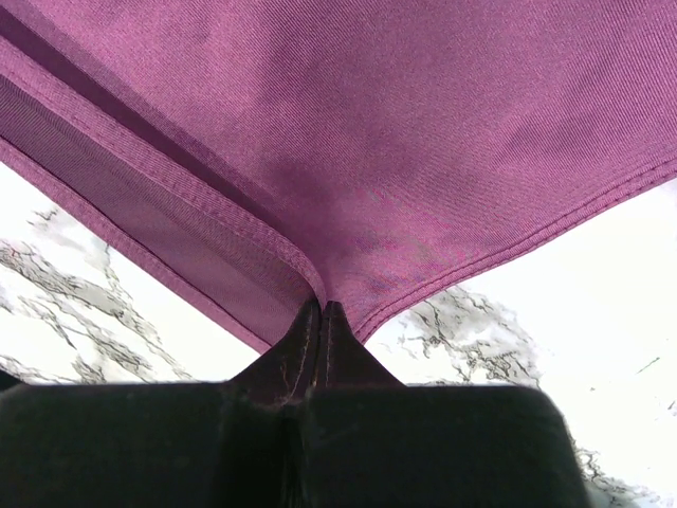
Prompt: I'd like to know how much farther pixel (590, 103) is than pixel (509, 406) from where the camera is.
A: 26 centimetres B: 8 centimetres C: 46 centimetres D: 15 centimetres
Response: B

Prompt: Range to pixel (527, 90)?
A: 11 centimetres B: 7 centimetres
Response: A

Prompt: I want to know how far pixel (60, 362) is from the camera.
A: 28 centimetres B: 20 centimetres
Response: B

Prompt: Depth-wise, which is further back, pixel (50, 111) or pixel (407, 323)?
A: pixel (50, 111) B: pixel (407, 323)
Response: B

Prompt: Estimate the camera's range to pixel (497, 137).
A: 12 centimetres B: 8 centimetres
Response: A

